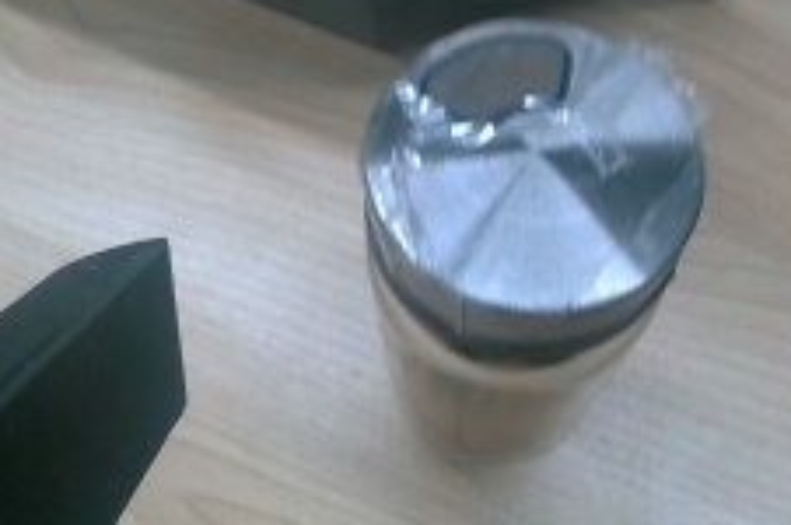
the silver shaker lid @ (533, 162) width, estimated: 2.0 in
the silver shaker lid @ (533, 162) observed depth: 4.7 in
